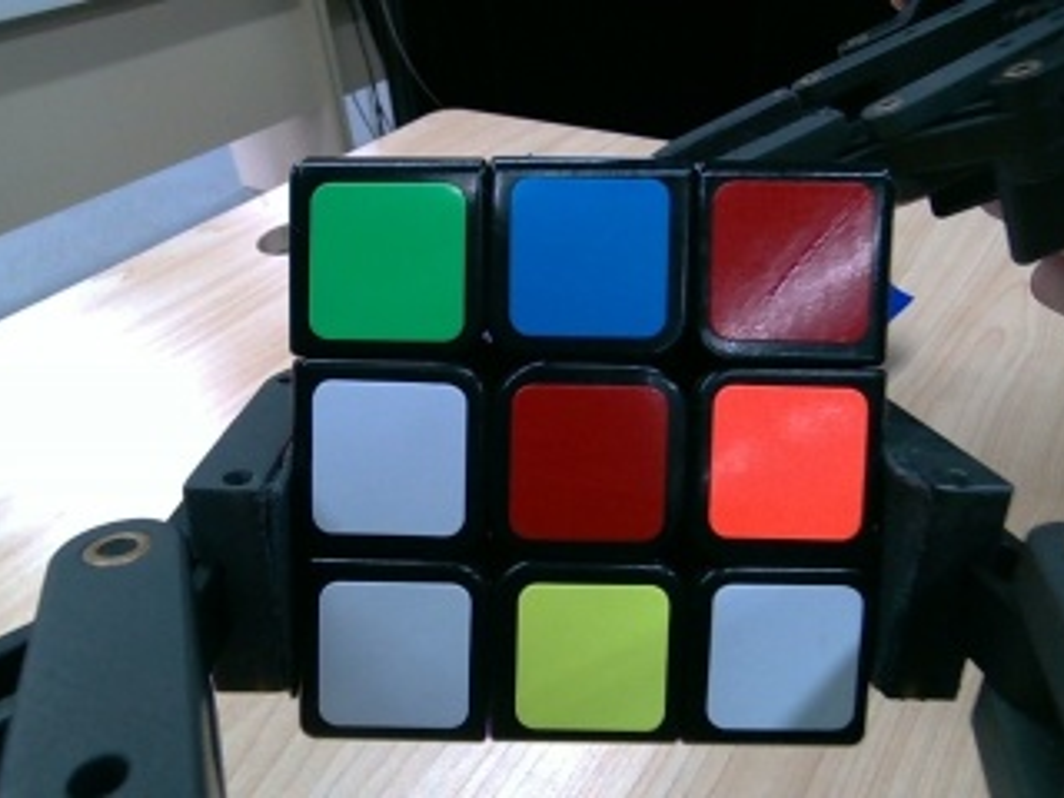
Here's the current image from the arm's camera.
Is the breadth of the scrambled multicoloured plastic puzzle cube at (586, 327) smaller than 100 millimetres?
yep

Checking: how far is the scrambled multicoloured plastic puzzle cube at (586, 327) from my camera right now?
75 millimetres from the camera.

